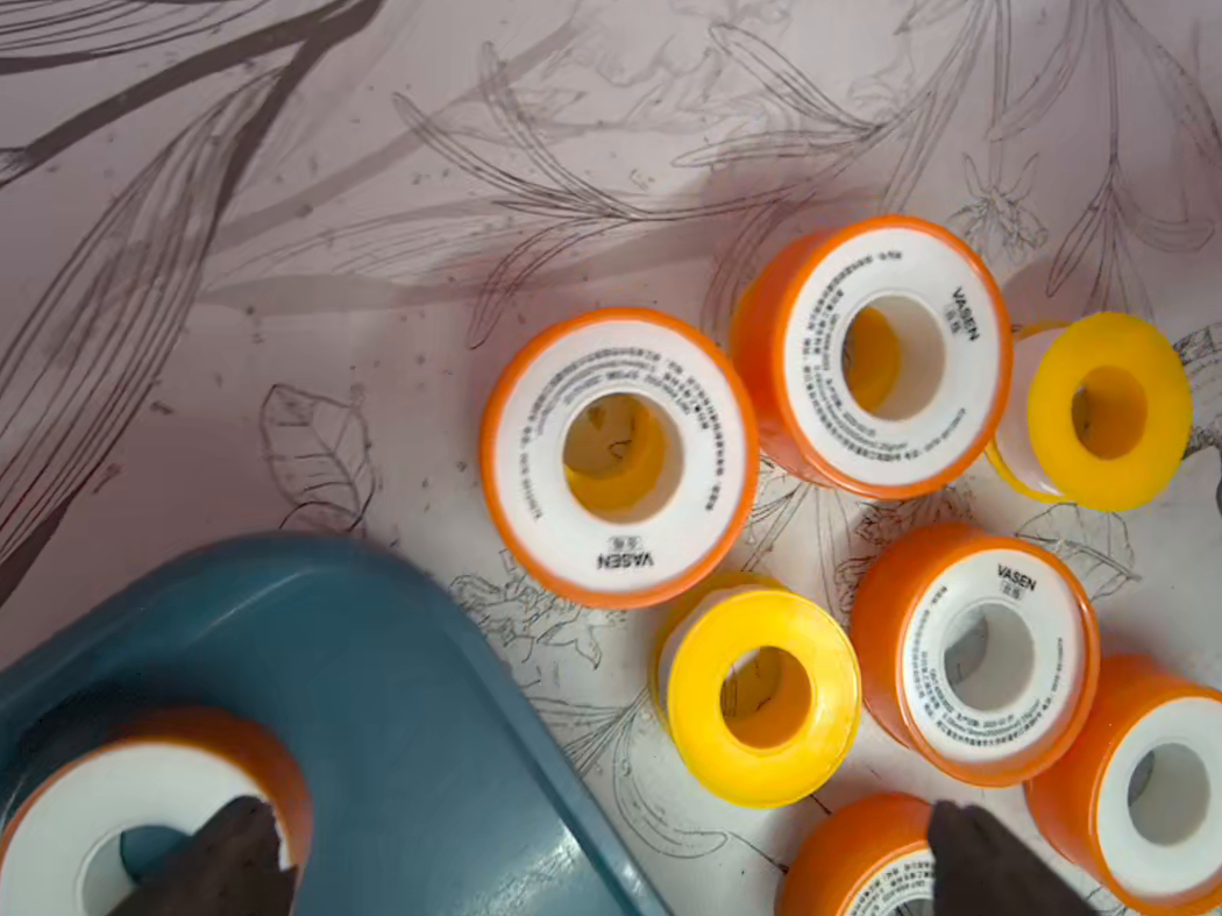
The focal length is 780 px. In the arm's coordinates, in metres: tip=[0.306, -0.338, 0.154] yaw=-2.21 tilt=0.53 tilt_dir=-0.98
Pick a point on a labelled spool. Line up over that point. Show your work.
Labelled spool: pixel (620, 428)
Spot straight below the gripper: (520, 598)
Gap right in the image ≈ 0.026 m
Gap up in the image ≈ 0.048 m
Image right, in the arm's axes = (cos(yaw), sin(yaw)) = (cos(-2.21), sin(-2.21)) = (-0.597, -0.803)
Image up, in the arm's axes = (-sin(yaw), cos(yaw)) = (0.803, -0.597)
Move = gap right × image right + gap up × image up = 0.026 × (-0.597, -0.803) + 0.048 × (0.803, -0.597) = (0.023, -0.050) m
New position = tip + move = (0.306, -0.338) + (0.023, -0.050) = (0.329, -0.388) m
Length of the move = √(0.023² + (-0.050)²) = 0.055 m
Lined up already (within 0.02 m)? 0.055 ≥ 0.02, so no
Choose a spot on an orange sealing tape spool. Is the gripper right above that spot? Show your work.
Orange sealing tape spool: pixel (970, 617)
Spot straight below the gripper: (520, 598)
Gap right in the image ≈ 0.137 m
Gap up in the image ≈ -0.007 m
Image right, in the arm's axes = (cos(yaw), sin(yaw)) = (cos(-2.21), sin(-2.21)) = (-0.597, -0.803)
Image up, in the arm's axes = (-sin(yaw), cos(yaw)) = (0.803, -0.597)
Move = gap right × image right + gap up × image up = 0.137 × (-0.597, -0.803) + (-0.007) × (0.803, -0.597) = (-0.087, -0.106) m
New position = tip + move = (0.306, -0.338) + (-0.087, -0.106) = (0.219, -0.444) m
Length of the move = √((-0.087)² + (-0.106)²) = 0.137 m
Lined up (within 0.02 m)? 0.137 ≥ 0.02, so no
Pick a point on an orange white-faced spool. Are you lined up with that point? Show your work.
Orange white-faced spool: pixel (908, 312)
Spot straight below the gripper: (520, 598)
Gap right in the image ≈ 0.104 m
Gap up in the image ≈ 0.078 m
Image right, in the arm's axes = (cos(yaw), sin(yaw)) = (cos(-2.21), sin(-2.21)) = (-0.597, -0.803)
Image up, in the arm's axes = (-sin(yaw), cos(yaw)) = (0.803, -0.597)
Move = gap right × image right + gap up × image up = 0.104 × (-0.597, -0.803) + 0.078 × (0.803, -0.597) = (0.001, -0.130) m
New position = tip + move = (0.306, -0.338) + (0.001, -0.130) = (0.307, -0.468) m
Length of the move = √(0.001² + (-0.130)²) = 0.130 m
Lined up (within 0.02 m)? 0.130 ≥ 0.02, so no
